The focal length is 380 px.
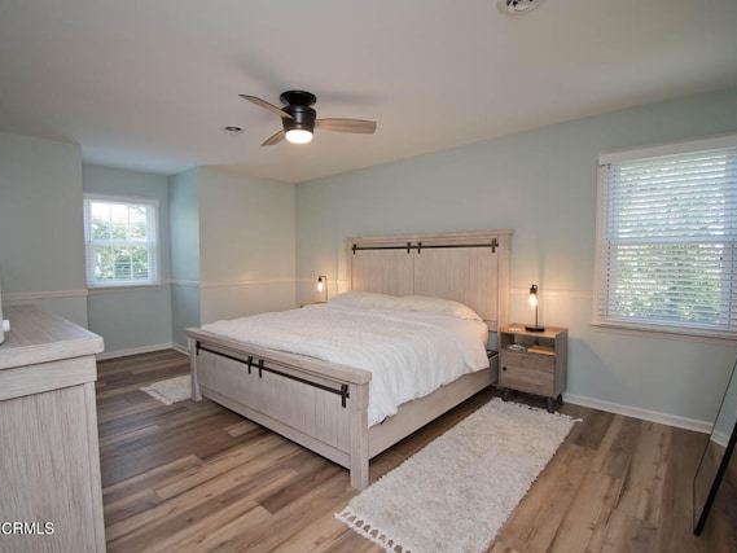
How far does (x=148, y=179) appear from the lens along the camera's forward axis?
530 cm

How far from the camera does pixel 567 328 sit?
142 inches

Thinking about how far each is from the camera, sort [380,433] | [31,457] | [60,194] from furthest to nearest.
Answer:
[60,194]
[380,433]
[31,457]

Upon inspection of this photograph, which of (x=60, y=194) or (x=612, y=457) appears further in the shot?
(x=60, y=194)

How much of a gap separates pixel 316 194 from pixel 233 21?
3.88m

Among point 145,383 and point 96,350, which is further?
point 145,383

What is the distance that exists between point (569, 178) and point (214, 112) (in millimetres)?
3180

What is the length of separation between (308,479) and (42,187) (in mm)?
4073

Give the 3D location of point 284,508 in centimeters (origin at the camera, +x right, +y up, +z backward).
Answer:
(-47, -129, -210)

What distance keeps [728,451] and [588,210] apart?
2043 mm

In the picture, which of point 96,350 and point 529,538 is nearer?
point 96,350

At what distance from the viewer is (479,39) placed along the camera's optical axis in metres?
2.17

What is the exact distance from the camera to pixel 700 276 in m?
3.02

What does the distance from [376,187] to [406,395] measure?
3.18m

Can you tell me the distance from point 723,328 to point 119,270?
21.3ft

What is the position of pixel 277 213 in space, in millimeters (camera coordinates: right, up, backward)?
(-1434, 999, -5911)

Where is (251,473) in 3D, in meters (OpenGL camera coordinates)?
(-0.76, -1.27, -2.42)

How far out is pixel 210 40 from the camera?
2.11 meters

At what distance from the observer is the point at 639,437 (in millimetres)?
2965

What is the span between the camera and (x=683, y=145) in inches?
119

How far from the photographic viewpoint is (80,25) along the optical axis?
1.93 m

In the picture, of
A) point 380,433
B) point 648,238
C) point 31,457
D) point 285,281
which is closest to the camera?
point 31,457

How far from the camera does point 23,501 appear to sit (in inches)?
38.7
